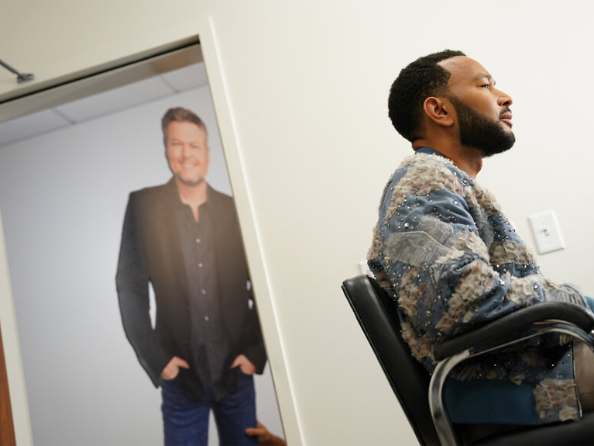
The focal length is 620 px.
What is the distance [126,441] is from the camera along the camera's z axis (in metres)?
3.87

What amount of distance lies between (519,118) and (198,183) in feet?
7.88

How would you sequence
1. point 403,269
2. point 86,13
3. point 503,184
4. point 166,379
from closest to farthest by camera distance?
point 403,269 → point 503,184 → point 86,13 → point 166,379

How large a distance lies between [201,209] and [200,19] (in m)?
1.78

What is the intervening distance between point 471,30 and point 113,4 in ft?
4.56

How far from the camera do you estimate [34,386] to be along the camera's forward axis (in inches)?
160

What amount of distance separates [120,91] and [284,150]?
7.07 feet

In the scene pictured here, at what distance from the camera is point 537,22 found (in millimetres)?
2143

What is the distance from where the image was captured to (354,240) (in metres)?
2.14

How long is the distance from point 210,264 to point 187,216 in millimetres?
356

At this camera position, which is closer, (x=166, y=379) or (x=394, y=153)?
(x=394, y=153)

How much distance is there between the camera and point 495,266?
3.97ft

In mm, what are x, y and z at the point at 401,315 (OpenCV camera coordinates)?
(202, 178, 1204)

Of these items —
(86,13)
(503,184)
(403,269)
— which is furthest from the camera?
(86,13)

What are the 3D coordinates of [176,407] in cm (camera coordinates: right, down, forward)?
(-74, 114, 385)

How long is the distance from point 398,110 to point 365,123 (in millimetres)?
712

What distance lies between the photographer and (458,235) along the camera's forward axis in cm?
107

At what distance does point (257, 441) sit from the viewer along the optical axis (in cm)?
371

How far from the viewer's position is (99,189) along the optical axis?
13.7 feet

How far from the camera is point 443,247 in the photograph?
1059 mm

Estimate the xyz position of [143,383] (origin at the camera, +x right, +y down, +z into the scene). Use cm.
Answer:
(-96, 101, 392)

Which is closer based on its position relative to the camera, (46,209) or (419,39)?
(419,39)

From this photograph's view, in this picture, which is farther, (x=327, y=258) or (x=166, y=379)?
(x=166, y=379)
